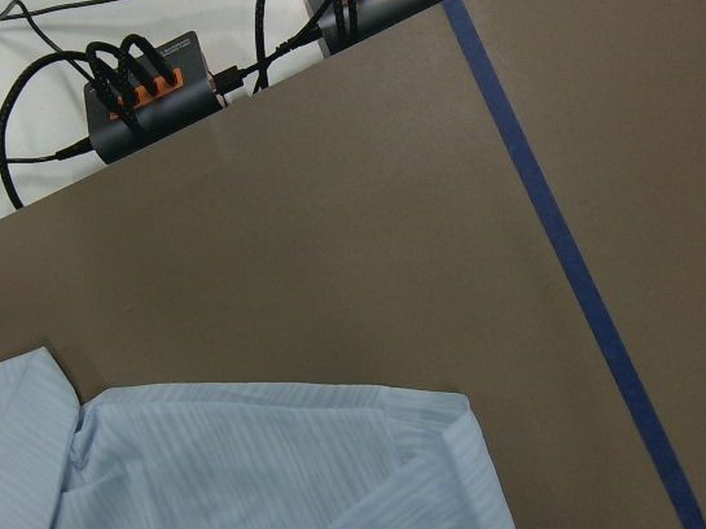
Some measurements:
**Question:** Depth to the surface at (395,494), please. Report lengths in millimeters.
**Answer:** 278 mm

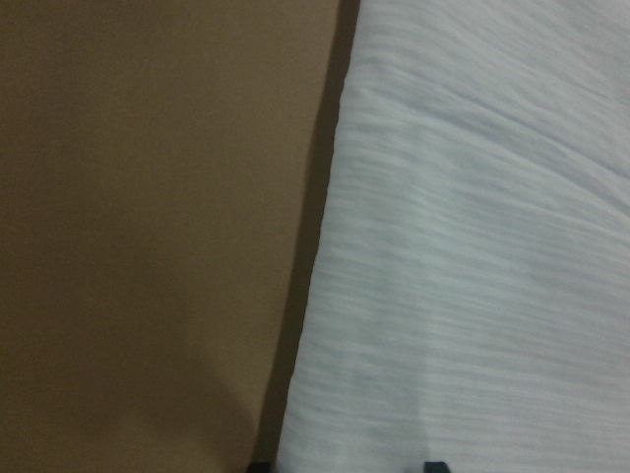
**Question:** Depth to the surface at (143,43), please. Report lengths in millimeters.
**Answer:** 147 mm

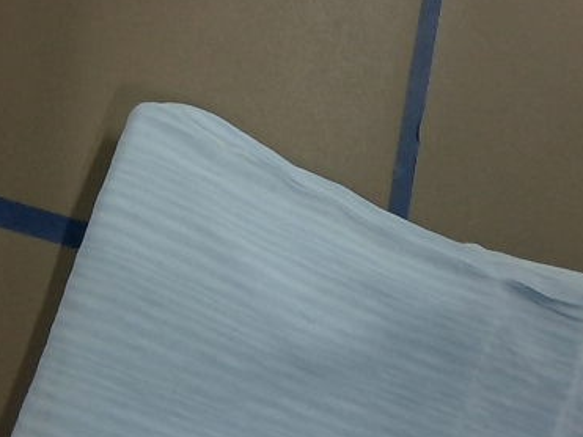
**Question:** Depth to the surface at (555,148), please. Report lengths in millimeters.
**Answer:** 344 mm

